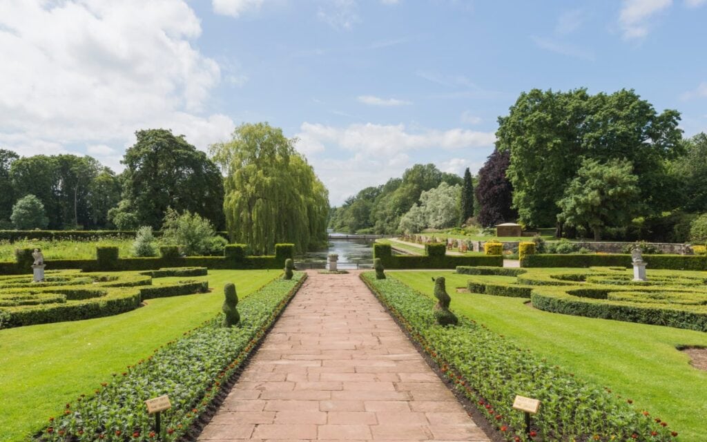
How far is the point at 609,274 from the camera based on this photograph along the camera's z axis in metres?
16.1

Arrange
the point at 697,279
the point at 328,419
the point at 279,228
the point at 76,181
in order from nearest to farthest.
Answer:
the point at 328,419 < the point at 697,279 < the point at 279,228 < the point at 76,181

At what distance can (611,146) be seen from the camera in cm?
3081

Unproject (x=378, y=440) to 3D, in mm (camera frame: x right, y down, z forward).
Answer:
(254, 2277, 4246)

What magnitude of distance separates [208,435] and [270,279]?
1364 centimetres

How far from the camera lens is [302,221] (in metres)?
29.1

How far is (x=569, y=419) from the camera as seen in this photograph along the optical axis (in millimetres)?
4254

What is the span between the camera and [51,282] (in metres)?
15.0

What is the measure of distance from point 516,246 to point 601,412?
27765 millimetres

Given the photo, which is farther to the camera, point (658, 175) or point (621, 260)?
point (658, 175)

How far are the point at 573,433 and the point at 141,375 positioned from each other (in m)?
5.22

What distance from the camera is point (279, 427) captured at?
4566 mm

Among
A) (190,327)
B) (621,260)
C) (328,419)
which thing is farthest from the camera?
(621,260)

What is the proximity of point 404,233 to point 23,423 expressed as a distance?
2434 inches

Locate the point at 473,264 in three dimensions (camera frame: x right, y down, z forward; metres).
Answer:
(6.78, 2.44, 23.20)

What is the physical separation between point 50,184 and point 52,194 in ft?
11.3

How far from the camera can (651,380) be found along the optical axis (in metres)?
5.67

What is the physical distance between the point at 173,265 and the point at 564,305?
19626 millimetres

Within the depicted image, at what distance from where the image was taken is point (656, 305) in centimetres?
995

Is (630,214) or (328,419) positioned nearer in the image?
(328,419)

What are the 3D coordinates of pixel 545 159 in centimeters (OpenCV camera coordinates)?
(1527, -491, 3256)

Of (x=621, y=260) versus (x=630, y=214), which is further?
(x=630, y=214)

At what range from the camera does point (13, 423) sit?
4445 millimetres
